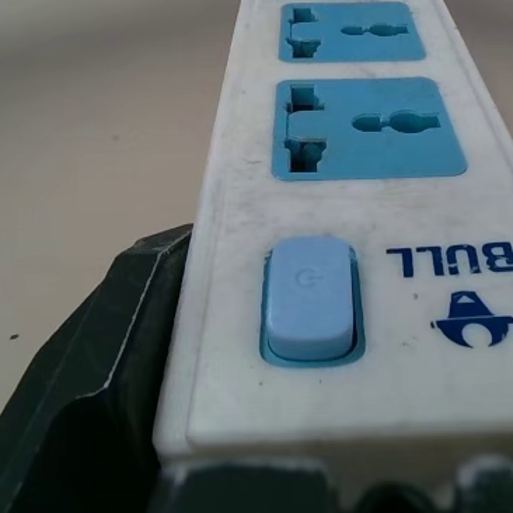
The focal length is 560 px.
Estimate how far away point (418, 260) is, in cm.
7.4
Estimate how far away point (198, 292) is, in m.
0.071
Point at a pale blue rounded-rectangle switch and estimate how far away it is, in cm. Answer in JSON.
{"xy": [309, 299], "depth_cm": 6.7}
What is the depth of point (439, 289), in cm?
7.1
